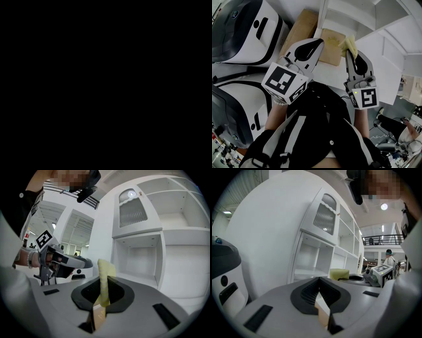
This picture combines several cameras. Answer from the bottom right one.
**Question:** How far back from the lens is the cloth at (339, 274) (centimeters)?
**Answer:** 15 cm

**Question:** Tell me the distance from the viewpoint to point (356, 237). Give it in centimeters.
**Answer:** 68 cm

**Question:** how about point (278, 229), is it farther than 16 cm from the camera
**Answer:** yes

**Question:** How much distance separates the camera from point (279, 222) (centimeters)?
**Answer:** 39 cm

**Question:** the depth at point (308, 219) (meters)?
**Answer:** 0.26 m

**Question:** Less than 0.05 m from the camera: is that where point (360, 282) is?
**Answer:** no

